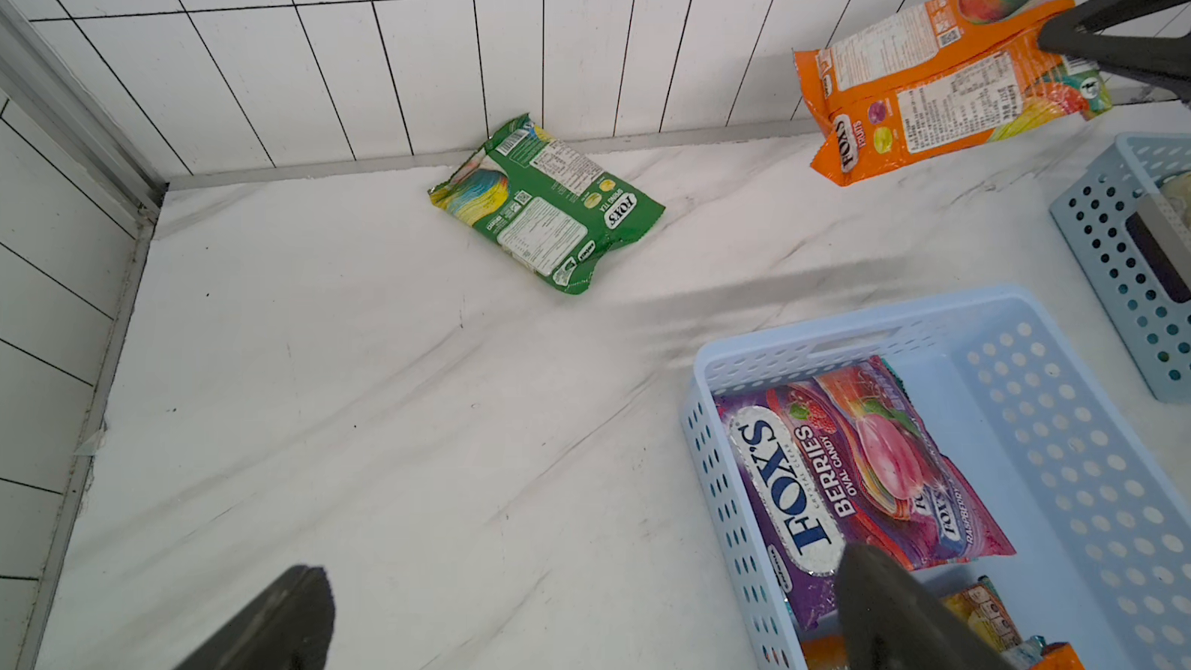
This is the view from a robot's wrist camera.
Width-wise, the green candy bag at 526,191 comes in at 15.8 cm.
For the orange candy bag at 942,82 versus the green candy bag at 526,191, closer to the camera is the orange candy bag.
